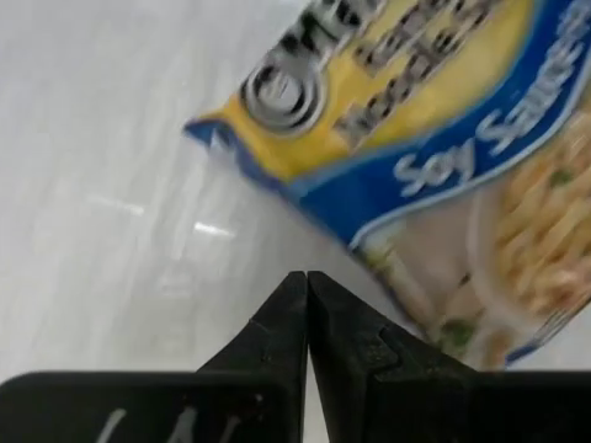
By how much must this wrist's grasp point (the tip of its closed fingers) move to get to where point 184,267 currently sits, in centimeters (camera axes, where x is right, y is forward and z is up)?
(-3.9, 1.4, 0.6)

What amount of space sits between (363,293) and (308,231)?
0.026 metres

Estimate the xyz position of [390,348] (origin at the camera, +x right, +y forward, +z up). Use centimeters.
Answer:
(1.5, 6.5, -2.1)

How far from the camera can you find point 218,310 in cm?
12.4

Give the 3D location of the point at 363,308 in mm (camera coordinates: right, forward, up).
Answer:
(14, 81, -18)

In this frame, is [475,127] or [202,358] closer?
[475,127]

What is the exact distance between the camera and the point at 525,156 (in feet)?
0.302

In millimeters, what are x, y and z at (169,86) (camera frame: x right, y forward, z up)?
(-40, 125, 43)

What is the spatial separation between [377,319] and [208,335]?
0.066m

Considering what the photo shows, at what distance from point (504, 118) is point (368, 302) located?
0.063 meters

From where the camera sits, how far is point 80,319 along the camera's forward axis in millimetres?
122

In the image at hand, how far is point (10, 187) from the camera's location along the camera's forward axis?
0.122m

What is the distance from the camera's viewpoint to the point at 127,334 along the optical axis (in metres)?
0.122

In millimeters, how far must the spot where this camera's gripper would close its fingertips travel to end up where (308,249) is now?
19

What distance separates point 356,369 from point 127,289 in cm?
8.7

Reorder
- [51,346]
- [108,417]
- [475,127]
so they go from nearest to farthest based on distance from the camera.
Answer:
[108,417], [475,127], [51,346]

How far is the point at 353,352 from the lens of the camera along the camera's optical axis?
0.065 metres

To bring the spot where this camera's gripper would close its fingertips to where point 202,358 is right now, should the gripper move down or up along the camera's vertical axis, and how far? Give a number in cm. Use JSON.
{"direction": "down", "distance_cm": 2.3}

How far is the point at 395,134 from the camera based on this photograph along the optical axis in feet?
0.300

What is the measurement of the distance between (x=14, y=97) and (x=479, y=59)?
135mm

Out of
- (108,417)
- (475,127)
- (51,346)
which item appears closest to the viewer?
(108,417)

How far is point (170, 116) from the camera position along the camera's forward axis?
125 mm

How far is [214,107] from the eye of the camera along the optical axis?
12.5cm

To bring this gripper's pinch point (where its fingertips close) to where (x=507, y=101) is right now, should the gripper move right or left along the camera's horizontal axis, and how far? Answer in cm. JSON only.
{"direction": "right", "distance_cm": 4.3}

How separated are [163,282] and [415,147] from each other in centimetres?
8.4

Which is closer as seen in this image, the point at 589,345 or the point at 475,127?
the point at 475,127

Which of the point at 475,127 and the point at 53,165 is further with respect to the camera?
the point at 53,165
